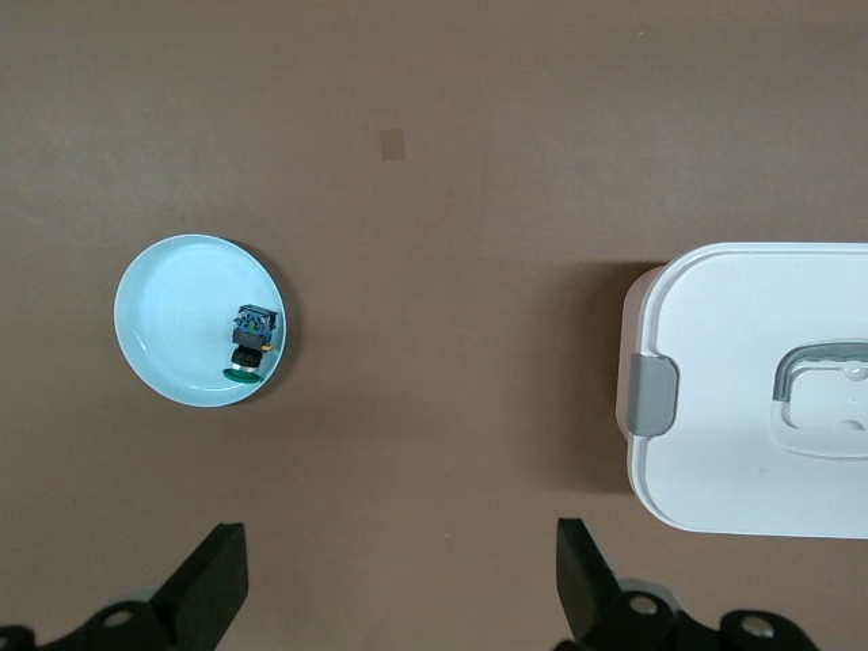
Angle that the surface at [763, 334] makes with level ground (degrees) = 2 deg
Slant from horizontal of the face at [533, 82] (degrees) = 0 deg
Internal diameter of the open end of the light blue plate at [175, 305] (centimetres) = 17cm
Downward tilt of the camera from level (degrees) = 81 deg
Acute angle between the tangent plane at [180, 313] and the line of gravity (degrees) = 89 deg
